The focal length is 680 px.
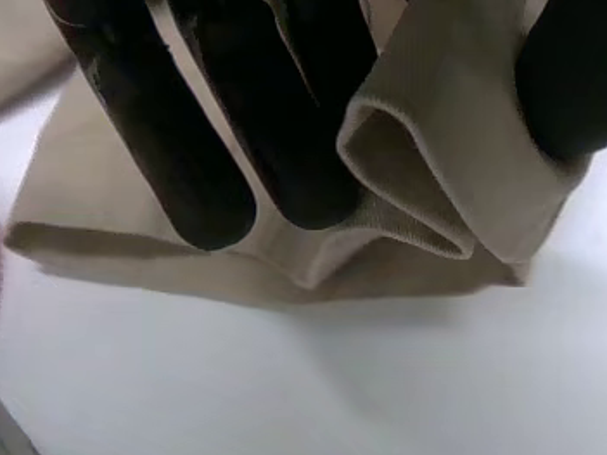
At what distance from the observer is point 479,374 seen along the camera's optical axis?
0.609ft

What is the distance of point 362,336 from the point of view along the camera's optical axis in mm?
202

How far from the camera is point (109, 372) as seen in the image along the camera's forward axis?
228mm

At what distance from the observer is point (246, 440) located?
204 millimetres

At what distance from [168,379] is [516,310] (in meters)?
0.110

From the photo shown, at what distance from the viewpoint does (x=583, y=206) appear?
191 mm

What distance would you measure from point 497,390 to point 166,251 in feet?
0.392

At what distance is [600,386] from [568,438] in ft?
0.054

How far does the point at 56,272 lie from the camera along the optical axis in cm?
24.9

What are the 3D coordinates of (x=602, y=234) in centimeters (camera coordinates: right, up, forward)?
(8.6, -0.2, 18.6)

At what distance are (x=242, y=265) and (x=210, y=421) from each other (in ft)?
0.163

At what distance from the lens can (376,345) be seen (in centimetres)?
19.9

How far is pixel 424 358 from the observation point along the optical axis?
0.193 m

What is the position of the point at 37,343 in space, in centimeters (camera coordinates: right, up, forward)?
(-8.9, -3.9, 24.1)

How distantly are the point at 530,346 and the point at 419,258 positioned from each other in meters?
0.041

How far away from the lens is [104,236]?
9.78 inches

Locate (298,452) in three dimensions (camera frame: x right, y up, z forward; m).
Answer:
(-0.001, -0.065, 0.197)

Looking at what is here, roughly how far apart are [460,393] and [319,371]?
0.043 m
